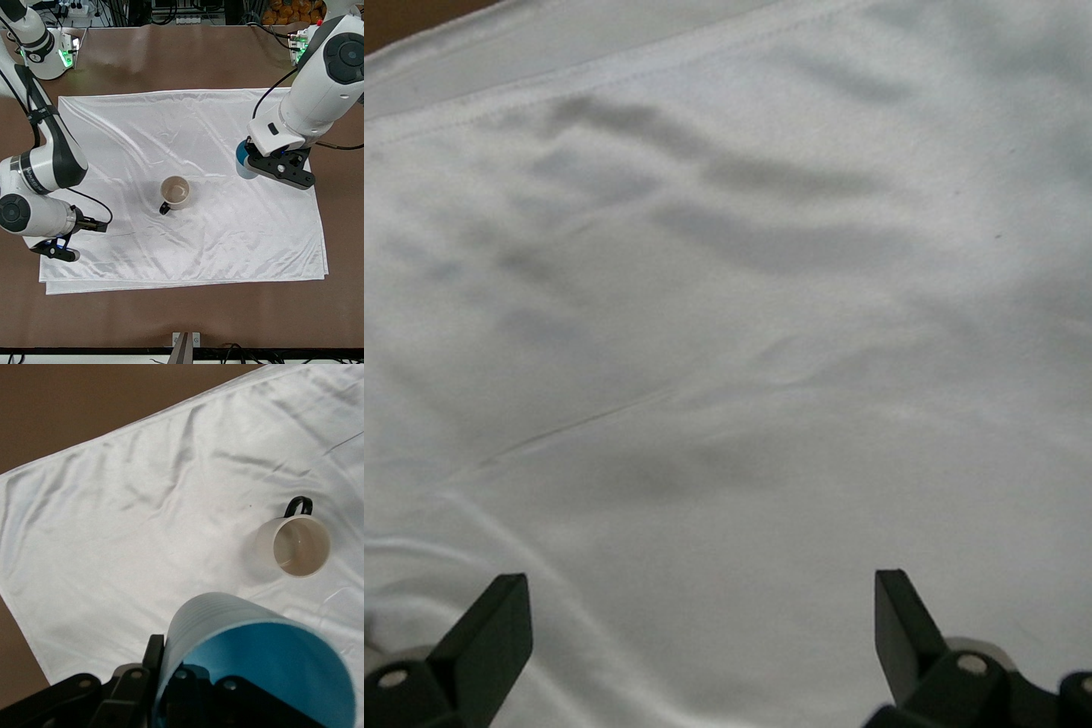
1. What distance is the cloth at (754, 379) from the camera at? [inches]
about 10.2 inches
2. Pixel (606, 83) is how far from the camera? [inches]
about 9.0 inches
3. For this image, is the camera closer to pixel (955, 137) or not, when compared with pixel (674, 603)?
yes
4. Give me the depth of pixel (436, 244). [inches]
about 9.9 inches
